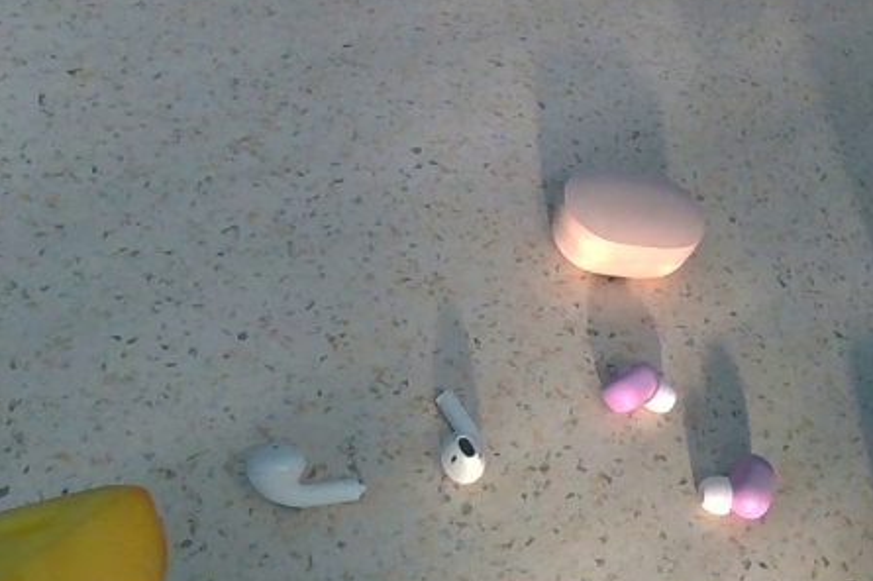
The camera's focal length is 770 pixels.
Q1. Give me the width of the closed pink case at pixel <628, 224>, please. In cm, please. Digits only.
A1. 4.2

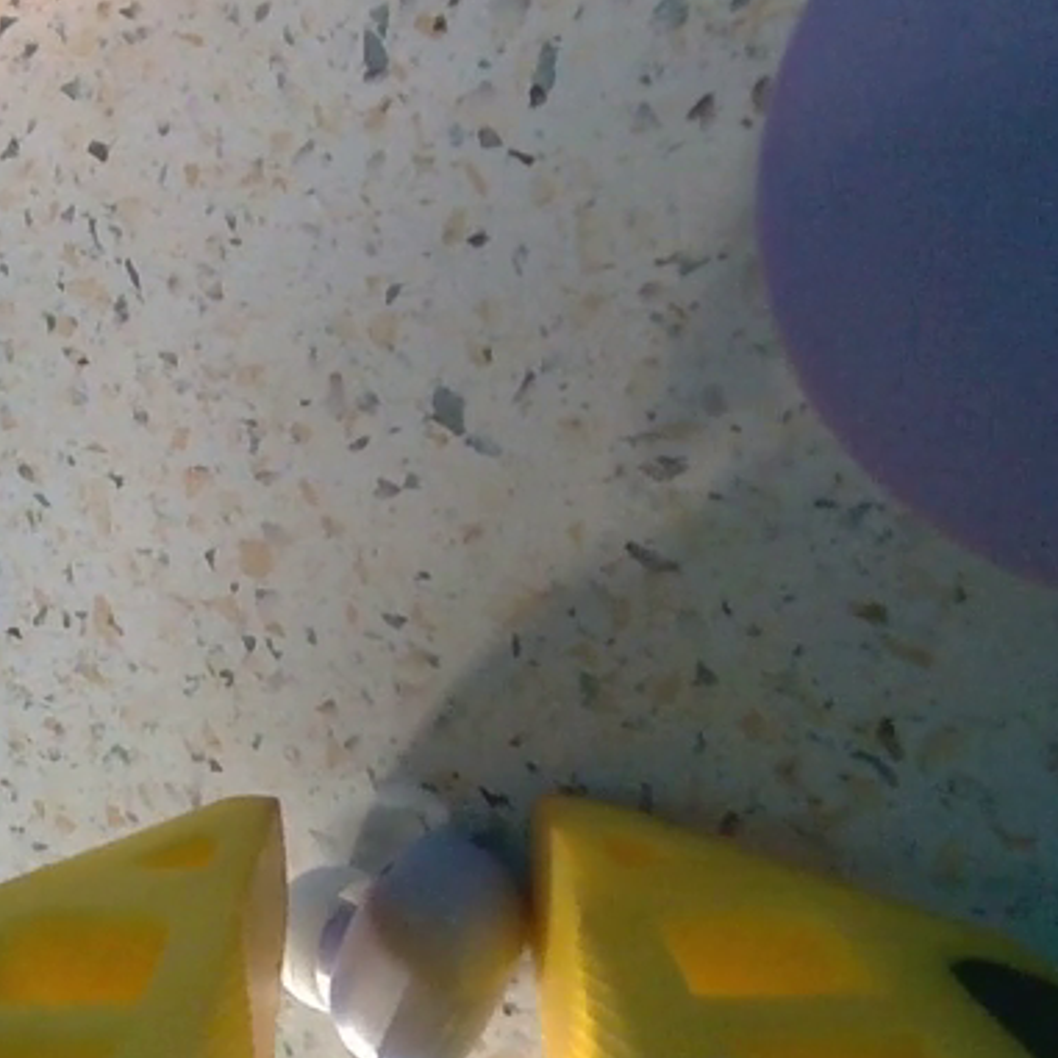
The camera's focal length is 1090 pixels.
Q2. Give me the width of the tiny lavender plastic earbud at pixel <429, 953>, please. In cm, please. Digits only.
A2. 2.0

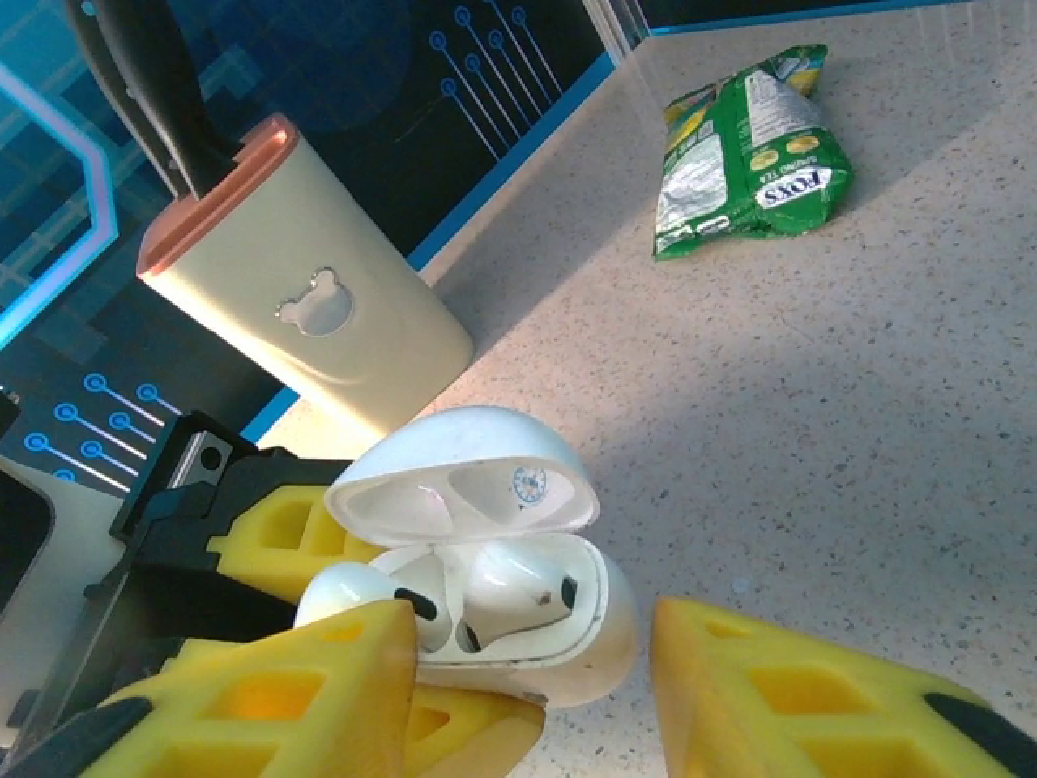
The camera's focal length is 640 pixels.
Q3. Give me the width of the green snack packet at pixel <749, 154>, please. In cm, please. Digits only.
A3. 12.0

